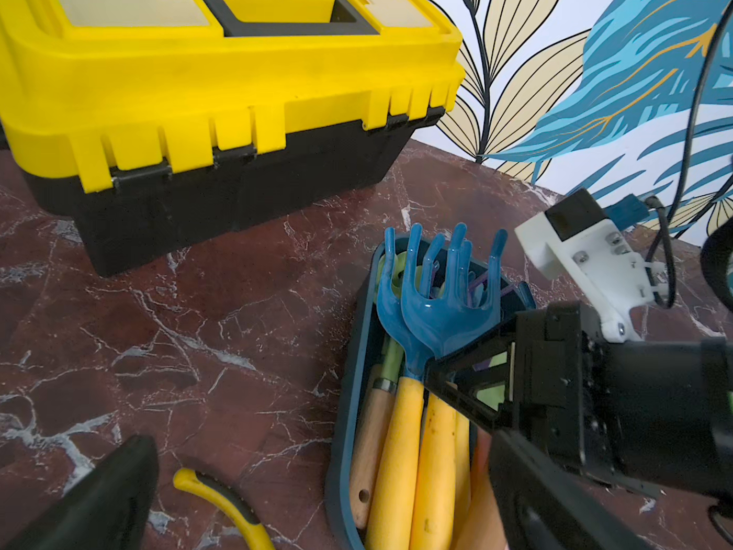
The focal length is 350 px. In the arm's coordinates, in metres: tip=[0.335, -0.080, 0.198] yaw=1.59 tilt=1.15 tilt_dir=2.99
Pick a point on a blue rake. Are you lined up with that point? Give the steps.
Blue rake: at (434, 311)
Going straight down, the gripper lands at: (224, 497)
Gap right in the image ≈ 0.126 m
Gap up in the image ≈ 0.108 m
Image right, in the arm's axes = (cos(yaw), sin(yaw)) = (cos(1.59), sin(1.59)) = (-0.019, 1.000)
Image up, in the arm's axes = (-sin(yaw), cos(yaw)) = (-1.000, -0.019)
Move = gap right * image right + gap up * image up = 0.126 * (-0.019, 1.000) + 0.108 * (-1.000, -0.019) = (-0.110, 0.124) m
New position = tip + move = (0.335, -0.080) + (-0.110, 0.124) = (0.225, 0.044) m
Distance to move = sqrt((-0.110)^2 + 0.124^2) = 0.166 m
Lined up (within 0.02 m)? 0.166 >= 0.02, so no
